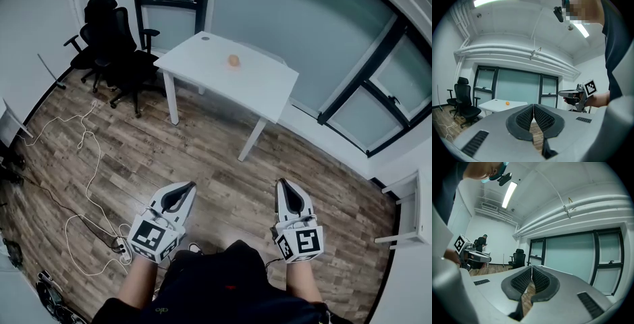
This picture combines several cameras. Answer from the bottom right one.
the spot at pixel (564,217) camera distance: 94.1 centimeters.
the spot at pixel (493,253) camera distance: 222.0 centimeters.
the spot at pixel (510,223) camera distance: 269.4 centimeters.
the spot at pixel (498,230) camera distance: 251.3 centimeters.
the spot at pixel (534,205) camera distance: 205.9 centimeters.
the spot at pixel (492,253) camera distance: 220.7 centimeters.
